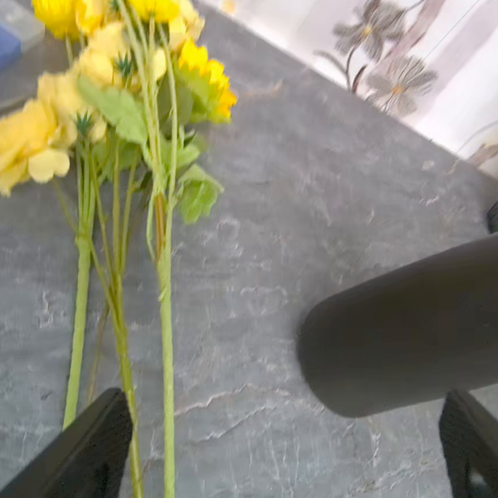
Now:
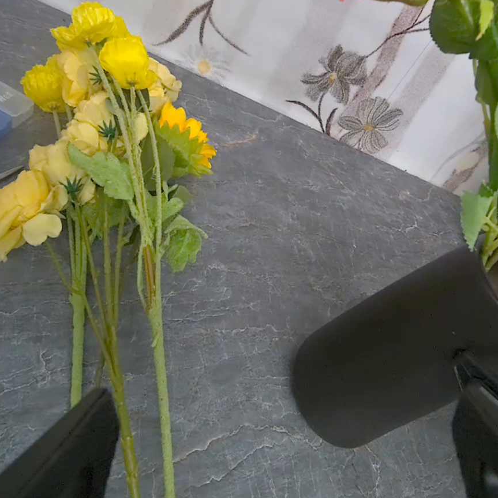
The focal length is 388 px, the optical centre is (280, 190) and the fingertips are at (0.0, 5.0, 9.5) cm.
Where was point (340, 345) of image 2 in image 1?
[355, 319]
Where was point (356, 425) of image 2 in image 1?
[361, 396]
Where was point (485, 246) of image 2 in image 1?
out of view
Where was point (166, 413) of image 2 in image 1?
[170, 367]
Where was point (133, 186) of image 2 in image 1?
[148, 128]
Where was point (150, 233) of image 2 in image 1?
[163, 181]
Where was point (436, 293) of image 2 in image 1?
[472, 279]
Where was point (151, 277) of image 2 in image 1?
[162, 228]
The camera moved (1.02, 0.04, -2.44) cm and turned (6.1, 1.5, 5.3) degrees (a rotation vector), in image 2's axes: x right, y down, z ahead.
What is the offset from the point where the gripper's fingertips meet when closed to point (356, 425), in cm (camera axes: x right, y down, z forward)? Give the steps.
In image 1: (361, 396)
Lens distortion: small, but non-square pixels can throw off triangulation
Depth ≈ 30.2 cm
Right of the camera ≈ 5.9 cm
Down from the camera ≈ 17.2 cm
From the fingertips = (right, down, depth) − fingertips = (5.9, 17.2, 30.2) − (0.0, 5.0, 9.5) = (5.9, 12.2, 20.7) cm
If I closed now, would that point be between the fingertips? no
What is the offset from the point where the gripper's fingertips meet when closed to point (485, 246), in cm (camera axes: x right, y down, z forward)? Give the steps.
In image 1: out of view, so can't triangulate
Depth ≈ 22.2 cm
Right of the camera ≈ 11.7 cm
Down from the camera ≈ 3.0 cm
From the fingertips = (right, down, depth) − fingertips = (11.7, 3.0, 22.2) − (0.0, 5.0, 9.5) = (11.7, -2.0, 12.7) cm
If I closed now, would that point be between the fingertips? no
